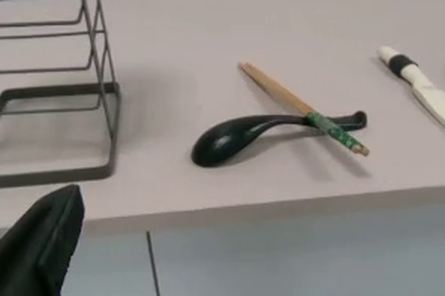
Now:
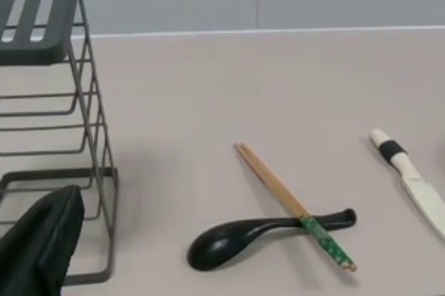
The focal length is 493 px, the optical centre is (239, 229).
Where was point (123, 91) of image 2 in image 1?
[125, 26]
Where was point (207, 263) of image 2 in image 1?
[211, 159]
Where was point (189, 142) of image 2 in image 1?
[192, 64]
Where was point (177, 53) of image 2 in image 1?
out of view
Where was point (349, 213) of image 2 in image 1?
[360, 115]
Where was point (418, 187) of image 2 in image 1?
[430, 93]
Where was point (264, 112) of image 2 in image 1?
[269, 38]
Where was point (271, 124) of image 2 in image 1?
[277, 48]
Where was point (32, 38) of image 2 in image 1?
out of view
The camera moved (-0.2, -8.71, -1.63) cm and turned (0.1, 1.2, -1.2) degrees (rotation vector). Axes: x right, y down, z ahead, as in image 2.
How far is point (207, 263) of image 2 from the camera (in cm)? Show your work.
Match in image 1: (211, 159)
Lens distortion: small
With the camera's turn undone = (211, 159) rotated by (-0.1, -1.2, 1.2) degrees = (202, 159)
Disparity in y = 159 - 263 = -104 px
Pixels from centre = 159 - 229 = -70 px
Depth = (focal length * move down - pixels from centre * move ahead) / disparity = (493 * (-8.71) - (-70) * (-1.63)) / (-104) = (-4294.03 - 114.1) / (-104) = -4408.13 / (-104) = 42.4 cm
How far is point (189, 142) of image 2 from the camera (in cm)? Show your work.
Match in image 1: (192, 64)
Lens distortion: small
With the camera's turn undone = (192, 64) rotated by (-0.1, -1.2, 1.2) degrees = (185, 64)
Disparity in y = 64 - 142 = -78 px
Pixels from centre = 64 - 229 = -165 px
Depth = (focal length * move down - pixels from centre * move ahead) / disparity = (493 * (-8.71) - (-165) * (-1.63)) / (-78) = (-4294.03 - 268.95) / (-78) = -4562.98 / (-78) = 58.5 cm
